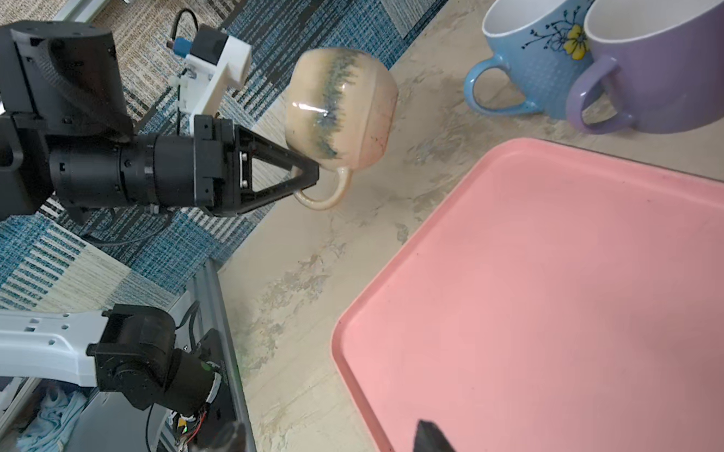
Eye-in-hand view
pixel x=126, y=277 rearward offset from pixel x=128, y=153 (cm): 39.7
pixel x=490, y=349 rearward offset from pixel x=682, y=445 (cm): 8.3
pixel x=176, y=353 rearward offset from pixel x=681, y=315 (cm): 18.6
